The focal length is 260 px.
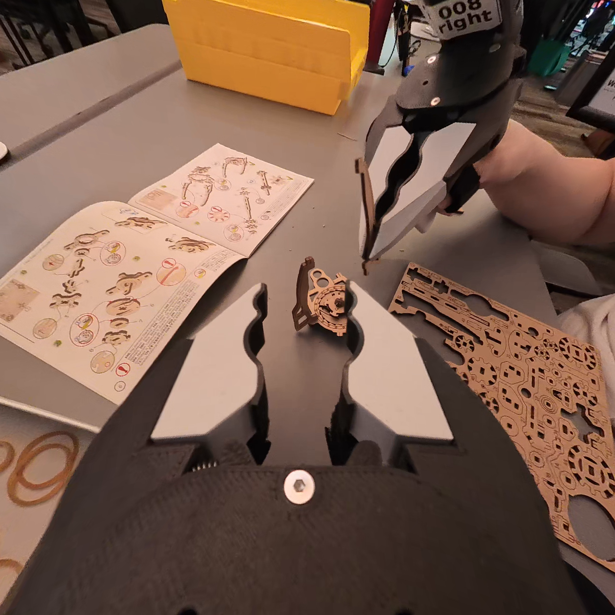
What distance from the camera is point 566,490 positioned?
0.165m

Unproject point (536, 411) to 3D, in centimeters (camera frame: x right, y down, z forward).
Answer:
(17.0, 7.7, 19.2)

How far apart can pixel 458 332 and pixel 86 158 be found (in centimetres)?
43.4

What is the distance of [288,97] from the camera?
0.426 metres

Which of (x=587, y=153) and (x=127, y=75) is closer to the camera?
(x=127, y=75)

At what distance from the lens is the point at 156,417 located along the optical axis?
68mm

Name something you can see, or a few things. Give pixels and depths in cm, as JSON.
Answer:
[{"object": "grey table", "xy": [139, 140], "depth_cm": 32.7}, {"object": "open instruction booklet", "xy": [133, 266], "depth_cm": 20.4}, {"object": "partly built wooden model", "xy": [328, 304], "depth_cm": 20.7}, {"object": "punched-out wooden parts sheet", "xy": [519, 376], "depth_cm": 20.6}, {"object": "yellow bin", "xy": [266, 50], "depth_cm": 38.1}, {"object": "thin curved wooden strip", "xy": [366, 206], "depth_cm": 16.7}]

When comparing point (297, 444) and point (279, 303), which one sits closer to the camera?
point (297, 444)

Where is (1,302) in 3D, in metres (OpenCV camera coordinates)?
(-0.221, -0.003, 0.186)

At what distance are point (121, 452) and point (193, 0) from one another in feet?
1.821

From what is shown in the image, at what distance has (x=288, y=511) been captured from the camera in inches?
1.85

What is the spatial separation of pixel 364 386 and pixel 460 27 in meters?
0.244

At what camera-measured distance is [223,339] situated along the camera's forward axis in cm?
9.3

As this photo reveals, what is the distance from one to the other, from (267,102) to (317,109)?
0.282 feet

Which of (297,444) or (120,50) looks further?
(120,50)

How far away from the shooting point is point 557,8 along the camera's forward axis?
8.570 ft

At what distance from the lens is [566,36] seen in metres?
3.096

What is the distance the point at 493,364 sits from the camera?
8.22 inches
